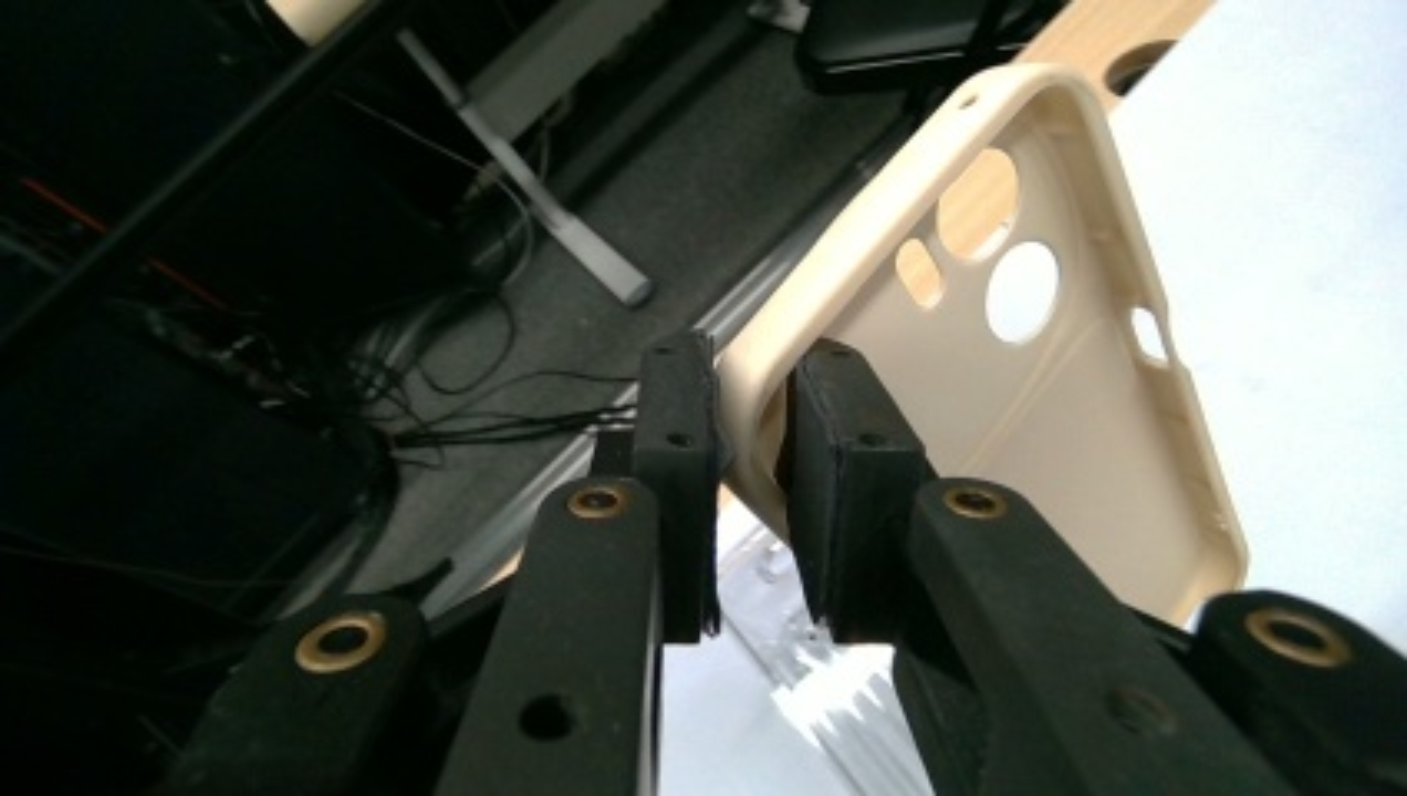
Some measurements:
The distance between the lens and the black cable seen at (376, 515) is 1.45 m.
